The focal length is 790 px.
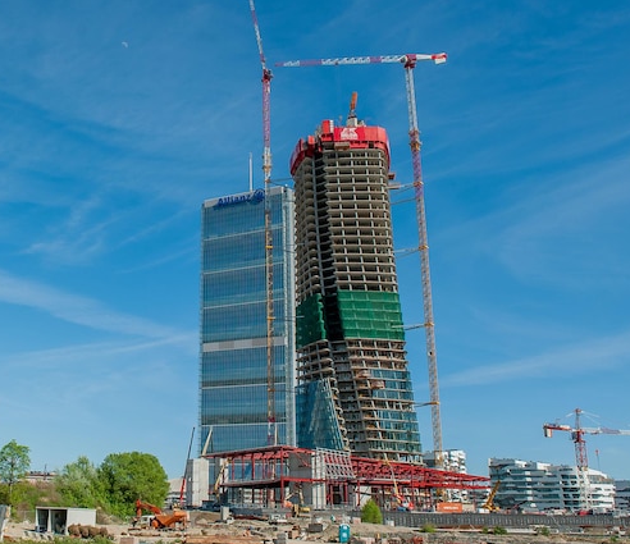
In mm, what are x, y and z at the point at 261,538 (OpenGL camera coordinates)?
(-4556, -22778, -67846)

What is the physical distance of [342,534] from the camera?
236ft

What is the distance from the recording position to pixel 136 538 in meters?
61.2

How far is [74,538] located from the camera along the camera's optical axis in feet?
196

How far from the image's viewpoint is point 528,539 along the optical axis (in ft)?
251

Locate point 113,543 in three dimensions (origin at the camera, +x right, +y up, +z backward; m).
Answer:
(-14.34, -19.28, -56.24)

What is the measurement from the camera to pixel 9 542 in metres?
54.7

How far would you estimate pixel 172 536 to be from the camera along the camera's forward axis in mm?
69090

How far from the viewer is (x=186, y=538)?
6296cm

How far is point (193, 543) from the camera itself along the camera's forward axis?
192ft

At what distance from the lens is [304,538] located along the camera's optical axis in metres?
77.5
